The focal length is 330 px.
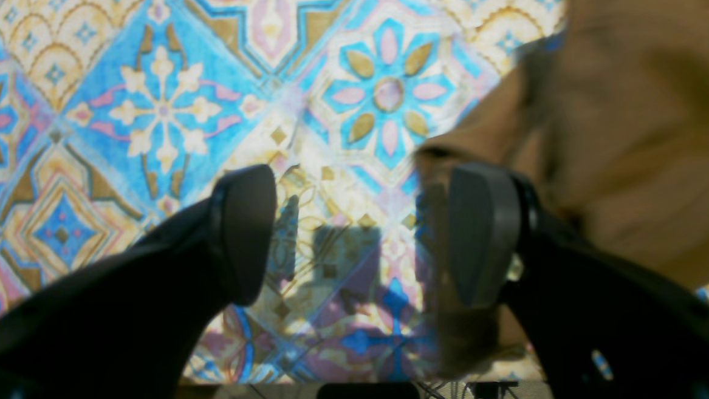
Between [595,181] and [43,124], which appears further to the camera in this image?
[43,124]

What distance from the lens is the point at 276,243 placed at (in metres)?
0.179

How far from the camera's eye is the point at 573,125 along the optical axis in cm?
13.4

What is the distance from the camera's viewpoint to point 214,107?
0.180m

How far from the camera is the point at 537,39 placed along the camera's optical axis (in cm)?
16.0

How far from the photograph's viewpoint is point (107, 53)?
0.608ft

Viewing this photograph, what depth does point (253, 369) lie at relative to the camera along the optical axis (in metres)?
0.183

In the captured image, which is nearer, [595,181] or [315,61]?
[595,181]

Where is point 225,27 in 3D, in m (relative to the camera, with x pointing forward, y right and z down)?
(0.178, -0.067, -0.090)

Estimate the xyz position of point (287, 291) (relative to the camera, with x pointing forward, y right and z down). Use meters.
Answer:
(0.179, -0.036, 0.050)

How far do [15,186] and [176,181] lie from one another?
9.7 cm

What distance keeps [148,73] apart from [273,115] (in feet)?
0.238

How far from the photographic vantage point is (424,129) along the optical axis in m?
0.168

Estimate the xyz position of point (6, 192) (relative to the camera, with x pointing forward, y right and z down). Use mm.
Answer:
(196, -198, -4)

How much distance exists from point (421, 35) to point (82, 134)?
0.191 metres

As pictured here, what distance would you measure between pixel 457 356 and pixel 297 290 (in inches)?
3.61

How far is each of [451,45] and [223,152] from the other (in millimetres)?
130

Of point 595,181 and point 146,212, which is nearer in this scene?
point 595,181

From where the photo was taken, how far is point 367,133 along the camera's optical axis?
0.561 ft

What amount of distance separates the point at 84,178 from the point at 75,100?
0.140ft

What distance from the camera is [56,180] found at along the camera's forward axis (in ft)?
0.629
